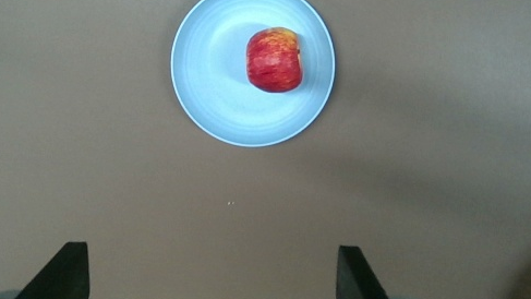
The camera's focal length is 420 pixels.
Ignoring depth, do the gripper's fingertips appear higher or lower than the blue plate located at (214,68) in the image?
lower

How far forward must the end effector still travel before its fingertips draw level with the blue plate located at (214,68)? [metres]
0.380 metres

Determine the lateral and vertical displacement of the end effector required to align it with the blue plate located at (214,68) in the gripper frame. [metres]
left: 0.023 metres, up: 0.083 metres

